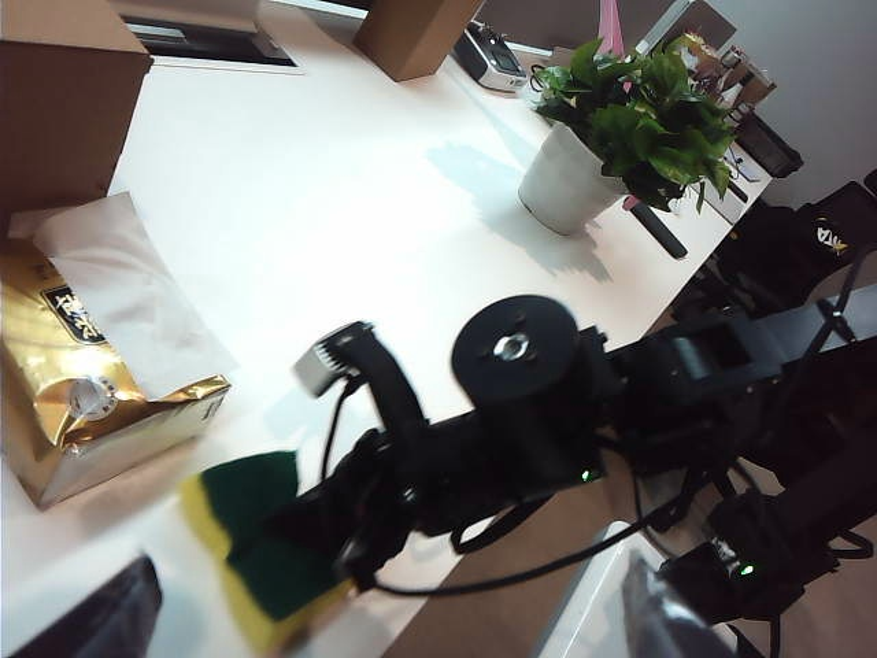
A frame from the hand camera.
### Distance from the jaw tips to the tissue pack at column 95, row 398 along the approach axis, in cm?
18.7 cm

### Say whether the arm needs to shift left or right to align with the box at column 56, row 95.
left

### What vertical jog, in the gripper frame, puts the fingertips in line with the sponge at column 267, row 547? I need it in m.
0.203 m down

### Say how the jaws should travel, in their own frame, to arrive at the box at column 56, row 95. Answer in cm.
18.4 cm to the left; 3.3 cm up; 25.4 cm forward

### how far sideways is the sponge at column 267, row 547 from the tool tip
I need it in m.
0.097 m to the left

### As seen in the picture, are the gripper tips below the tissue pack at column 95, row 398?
yes

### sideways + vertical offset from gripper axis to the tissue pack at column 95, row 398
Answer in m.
0.167 m to the left; 0.099 m down

